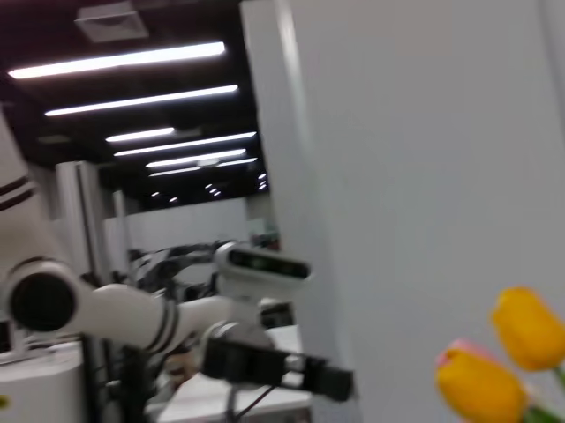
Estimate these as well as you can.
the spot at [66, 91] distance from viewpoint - 475 cm
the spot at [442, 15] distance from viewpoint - 84 cm
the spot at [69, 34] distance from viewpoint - 393 cm
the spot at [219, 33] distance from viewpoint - 416 cm
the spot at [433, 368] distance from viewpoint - 82 cm
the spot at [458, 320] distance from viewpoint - 82 cm
